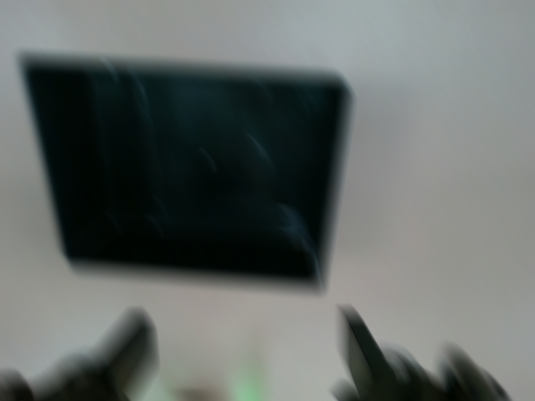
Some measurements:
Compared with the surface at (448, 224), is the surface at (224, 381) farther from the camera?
yep
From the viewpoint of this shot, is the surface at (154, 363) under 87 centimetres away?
yep
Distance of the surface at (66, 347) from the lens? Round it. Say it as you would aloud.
sixty-two centimetres
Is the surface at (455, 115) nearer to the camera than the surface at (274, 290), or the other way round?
the surface at (455, 115)
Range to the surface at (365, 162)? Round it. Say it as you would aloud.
forty-four centimetres
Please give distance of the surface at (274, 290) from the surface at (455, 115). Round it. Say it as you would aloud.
thirty-six centimetres
